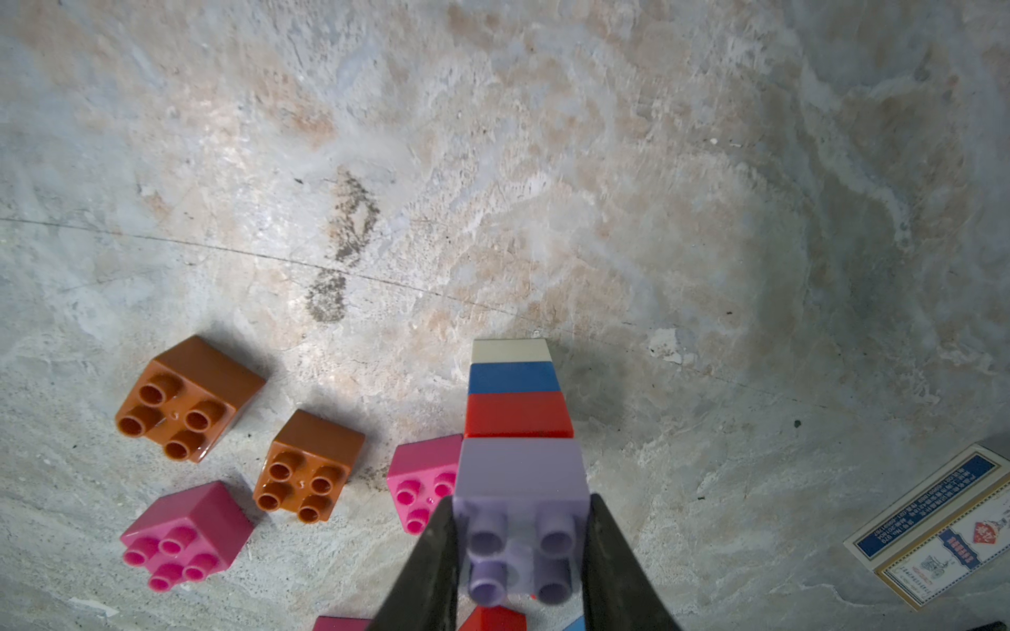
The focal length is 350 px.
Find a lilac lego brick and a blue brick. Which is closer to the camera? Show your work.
Lilac lego brick: at (521, 500), depth ≈ 8.0 cm
Blue brick: at (521, 375), depth ≈ 12.5 cm
Comparison: 8.0 < 12.5
Answer: lilac lego brick
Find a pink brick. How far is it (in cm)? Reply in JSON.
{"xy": [426, 463], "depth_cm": 15.1}
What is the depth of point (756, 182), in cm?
13.8
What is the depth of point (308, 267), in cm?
13.5
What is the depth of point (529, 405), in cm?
11.1
